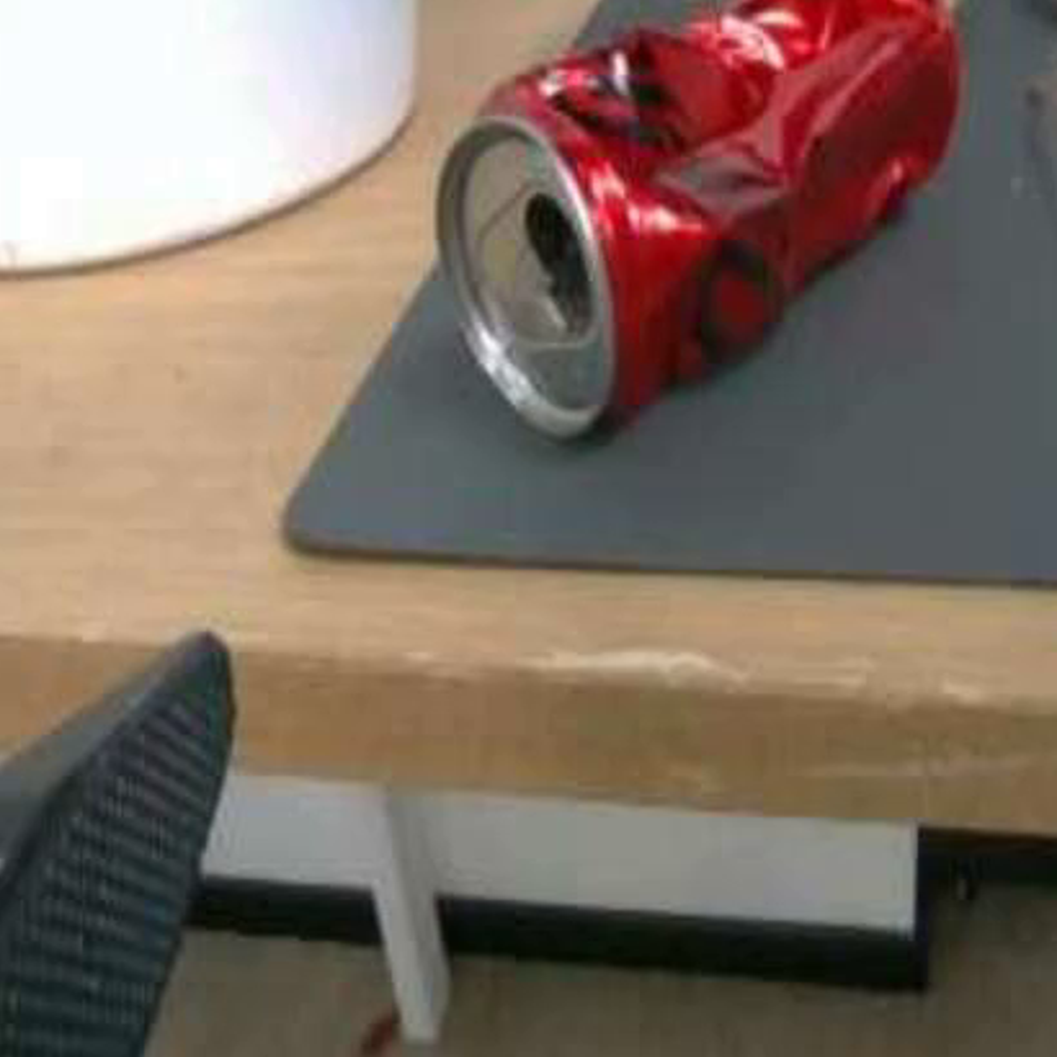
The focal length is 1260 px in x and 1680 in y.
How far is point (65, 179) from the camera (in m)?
0.368
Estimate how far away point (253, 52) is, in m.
0.375
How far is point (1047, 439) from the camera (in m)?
0.265
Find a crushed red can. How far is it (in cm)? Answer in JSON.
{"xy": [705, 174], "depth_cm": 27.5}
